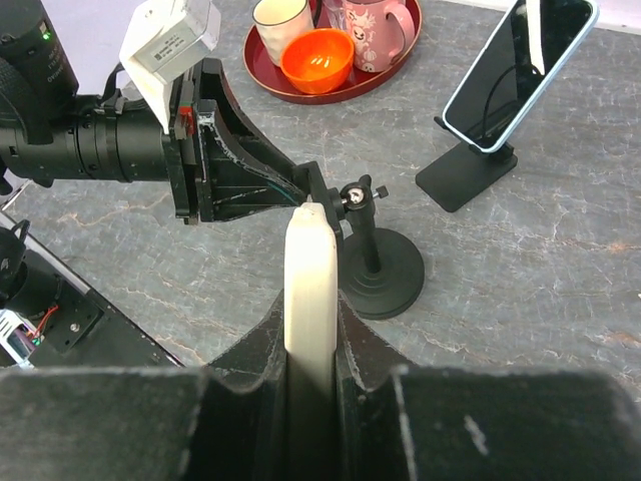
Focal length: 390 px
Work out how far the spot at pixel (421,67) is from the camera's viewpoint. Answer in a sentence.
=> From the viewpoint of this photo, the spot at pixel (421,67) is 60.2 cm away.
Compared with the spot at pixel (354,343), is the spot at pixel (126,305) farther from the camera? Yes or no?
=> Yes
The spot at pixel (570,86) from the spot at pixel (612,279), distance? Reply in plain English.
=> Straight-line distance, the spot at pixel (570,86) to the spot at pixel (612,279): 27.9 cm.
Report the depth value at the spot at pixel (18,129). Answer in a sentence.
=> Measured from the camera, the spot at pixel (18,129) is 24.3 cm away.
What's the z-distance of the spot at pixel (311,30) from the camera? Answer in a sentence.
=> Looking through the camera, the spot at pixel (311,30) is about 59.7 cm away.
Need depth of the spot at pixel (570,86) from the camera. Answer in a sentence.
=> The distance from the camera to the spot at pixel (570,86) is 52.6 cm.
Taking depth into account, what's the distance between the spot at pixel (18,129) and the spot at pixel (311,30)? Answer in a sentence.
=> The spot at pixel (311,30) lies at a distance from the spot at pixel (18,129) of about 47.0 cm.
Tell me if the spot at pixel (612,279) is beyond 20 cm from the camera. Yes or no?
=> Yes
